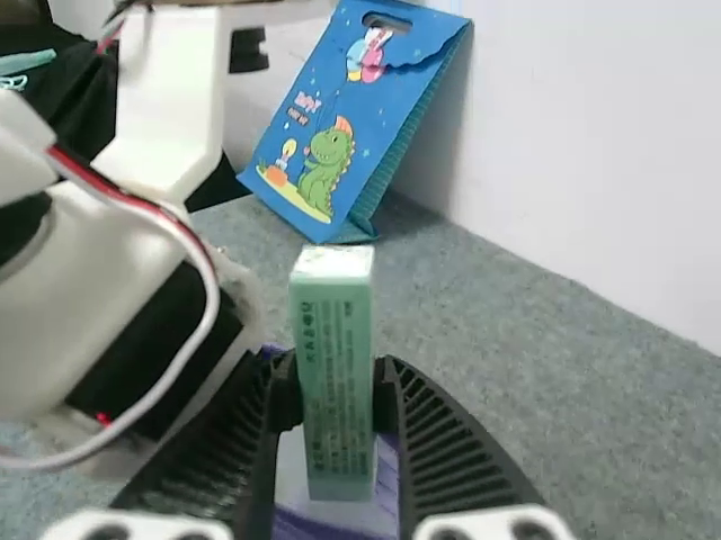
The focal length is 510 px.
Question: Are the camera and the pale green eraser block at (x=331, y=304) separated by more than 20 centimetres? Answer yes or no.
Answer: No

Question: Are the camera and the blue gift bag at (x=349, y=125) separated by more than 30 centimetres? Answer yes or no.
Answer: Yes

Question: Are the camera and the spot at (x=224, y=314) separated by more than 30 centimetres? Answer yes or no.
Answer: No

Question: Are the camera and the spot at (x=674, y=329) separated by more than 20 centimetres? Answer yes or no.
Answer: Yes

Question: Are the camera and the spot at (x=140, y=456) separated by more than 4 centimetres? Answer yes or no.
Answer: Yes

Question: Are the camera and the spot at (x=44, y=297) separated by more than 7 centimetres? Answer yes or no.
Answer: Yes

